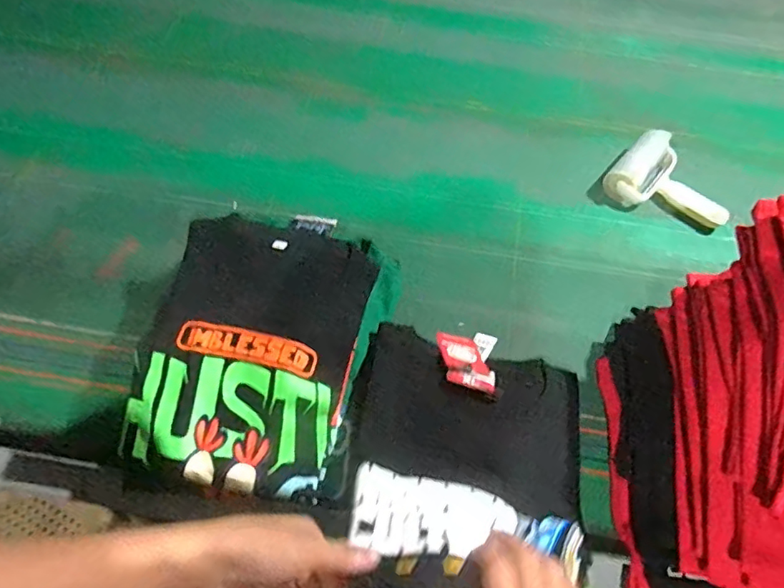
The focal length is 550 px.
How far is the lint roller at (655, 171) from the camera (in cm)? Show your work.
Opposite edges: (644, 131), (715, 229)
Real size ≈ 17.6 cm
Apparent size = √((715 - 644)² + (229 - 131)²) = 121 px
Distance = focal length × real size / apparent size = 550 × 17.6 / 121 = 80.0 cm
